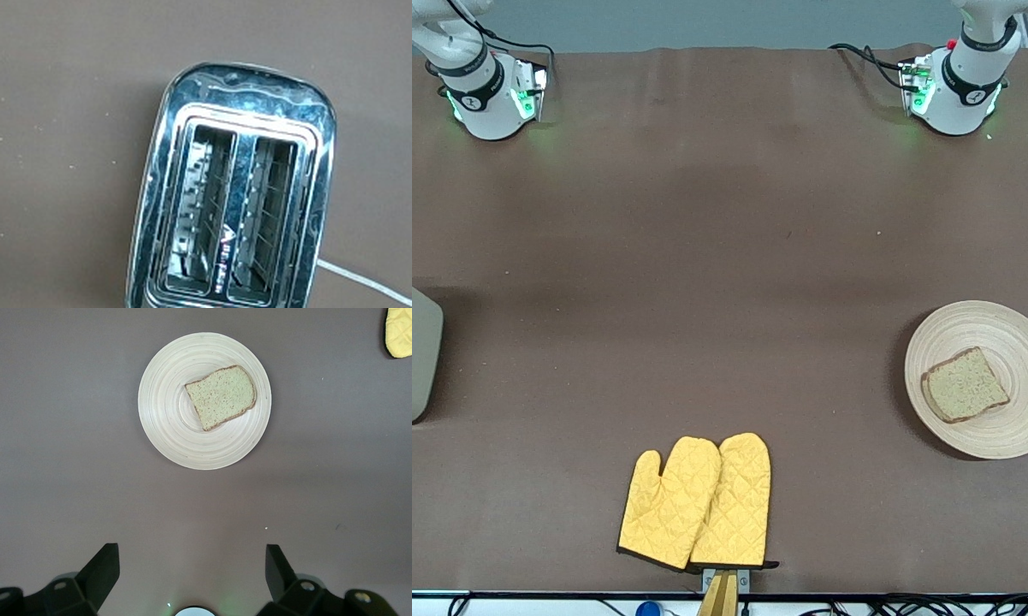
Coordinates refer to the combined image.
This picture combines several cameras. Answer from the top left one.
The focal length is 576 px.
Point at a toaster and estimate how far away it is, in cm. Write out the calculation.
Pixel: (231, 207)
Opposite edges: (140, 197), (324, 229)
Apparent size = √((324 − 140)² + (229 − 197)²) = 187 px
Physical size ≈ 15.7 cm
Depth = focal length × physical size / apparent size = 576 × 15.7 / 187 = 48.4 cm
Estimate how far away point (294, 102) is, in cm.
47.9
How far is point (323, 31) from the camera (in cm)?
66.3
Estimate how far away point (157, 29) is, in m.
0.657
